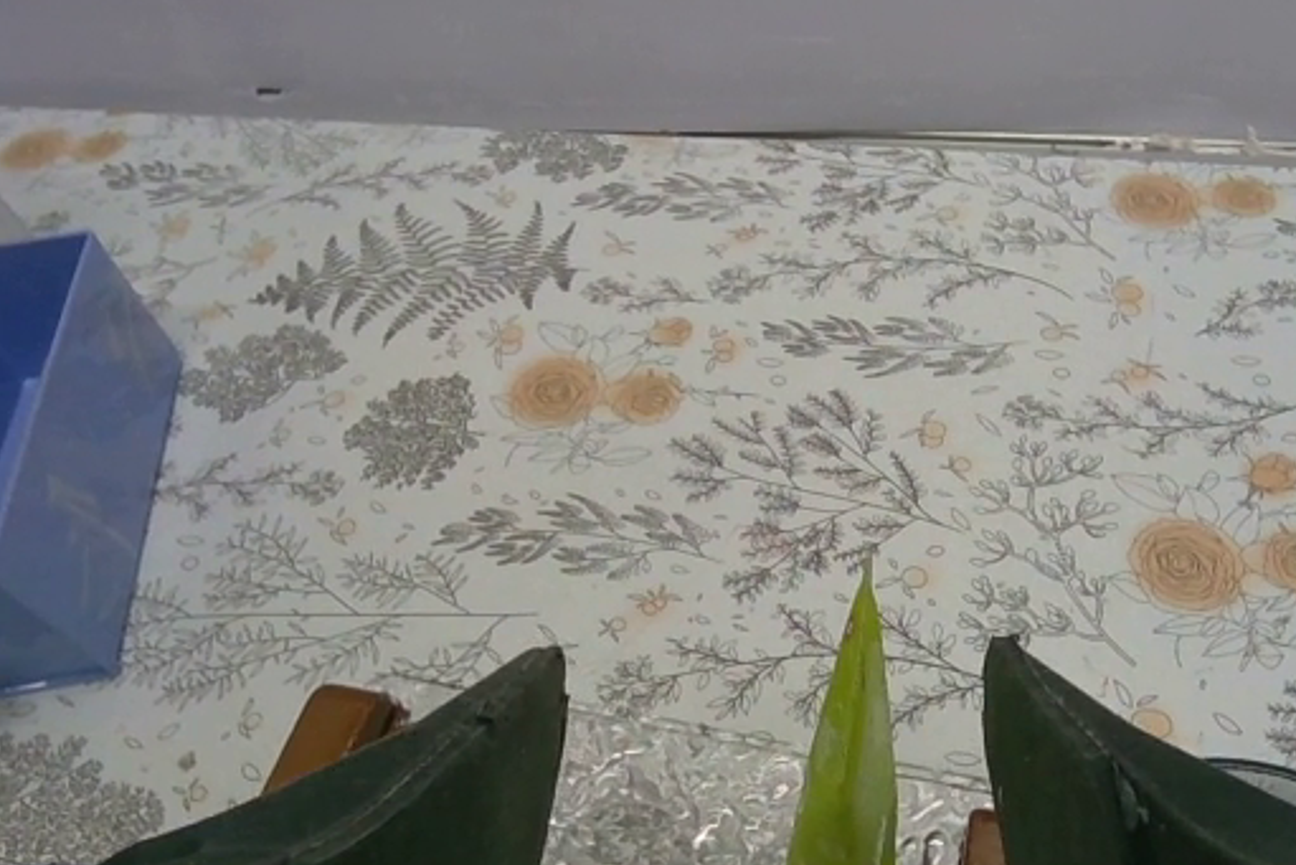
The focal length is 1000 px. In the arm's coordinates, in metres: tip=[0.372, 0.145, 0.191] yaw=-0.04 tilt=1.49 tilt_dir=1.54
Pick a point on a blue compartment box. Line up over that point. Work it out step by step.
Blue compartment box: pixel (74, 366)
Going straight down, the gripper lands at: (794, 780)
Gap right in the image ≈ -0.272 m
Gap up in the image ≈ 0.192 m
Image right, in the arm's axes = (cos(yaw), sin(yaw)) = (cos(-0.04), sin(-0.04)) = (0.999, -0.040)
Image up, in the arm's axes = (-sin(yaw), cos(yaw)) = (0.040, 0.999)
Move = gap right × image right + gap up × image up = -0.272 × (0.999, -0.040) + 0.192 × (0.040, 0.999) = (-0.264, 0.203) m
New position = tip + move = (0.372, 0.145) + (-0.264, 0.203) = (0.108, 0.348) m
Distance to move = √((-0.264)² + 0.203²) = 0.333 m
Already lined up (within 0.02 m)? 0.333 ≥ 0.02, so no
